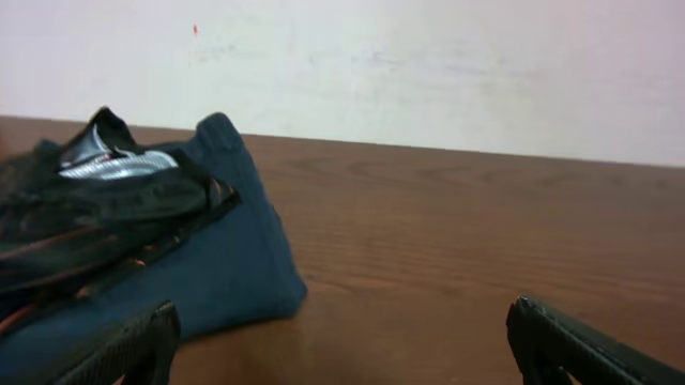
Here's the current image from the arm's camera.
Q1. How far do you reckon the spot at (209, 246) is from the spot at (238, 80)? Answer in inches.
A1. Approximately 15.0 in.

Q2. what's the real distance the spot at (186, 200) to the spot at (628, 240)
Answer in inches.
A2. Approximately 20.3 in.

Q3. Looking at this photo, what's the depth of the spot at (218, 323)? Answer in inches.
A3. Approximately 9.7 in.

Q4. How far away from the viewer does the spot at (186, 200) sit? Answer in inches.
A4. Approximately 10.5 in.

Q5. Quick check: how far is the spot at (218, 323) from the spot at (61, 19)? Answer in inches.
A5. Approximately 22.1 in.

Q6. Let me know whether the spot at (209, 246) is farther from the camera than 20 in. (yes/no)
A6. No.

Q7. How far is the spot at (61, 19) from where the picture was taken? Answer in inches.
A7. Approximately 20.5 in.

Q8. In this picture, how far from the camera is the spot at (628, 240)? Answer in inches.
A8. Approximately 17.2 in.

